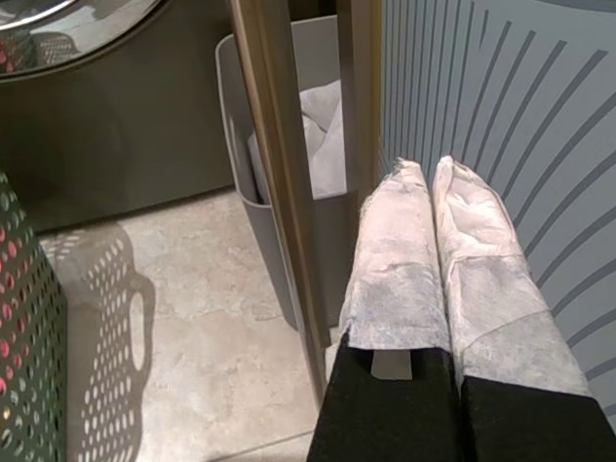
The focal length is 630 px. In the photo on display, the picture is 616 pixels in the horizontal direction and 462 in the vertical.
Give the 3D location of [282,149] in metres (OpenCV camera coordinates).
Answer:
(-0.012, -0.041, 0.319)

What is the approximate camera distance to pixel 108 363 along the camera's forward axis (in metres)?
0.831

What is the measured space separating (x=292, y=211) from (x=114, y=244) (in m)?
0.622

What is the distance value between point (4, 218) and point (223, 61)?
0.277m

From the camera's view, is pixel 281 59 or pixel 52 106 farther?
pixel 52 106

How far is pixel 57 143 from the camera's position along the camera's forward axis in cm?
80.5

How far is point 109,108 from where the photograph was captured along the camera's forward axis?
30.74 inches

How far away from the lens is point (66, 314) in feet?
2.809

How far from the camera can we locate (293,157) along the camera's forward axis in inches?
12.76

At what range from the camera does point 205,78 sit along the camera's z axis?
778 millimetres

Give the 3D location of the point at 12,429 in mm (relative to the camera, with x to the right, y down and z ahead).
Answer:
(-268, 181, 615)

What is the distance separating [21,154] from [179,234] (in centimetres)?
22.8

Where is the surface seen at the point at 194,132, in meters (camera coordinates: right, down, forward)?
(-0.146, -0.130, 0.839)

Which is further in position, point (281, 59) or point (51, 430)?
point (51, 430)

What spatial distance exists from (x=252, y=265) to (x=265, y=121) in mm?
597

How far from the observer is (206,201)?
0.955 meters

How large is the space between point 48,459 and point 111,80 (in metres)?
0.417

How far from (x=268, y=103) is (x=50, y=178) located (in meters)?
0.635

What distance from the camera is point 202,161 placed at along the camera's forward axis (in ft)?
2.900

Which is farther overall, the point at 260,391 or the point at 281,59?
the point at 260,391

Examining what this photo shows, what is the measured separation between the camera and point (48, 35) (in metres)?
0.680
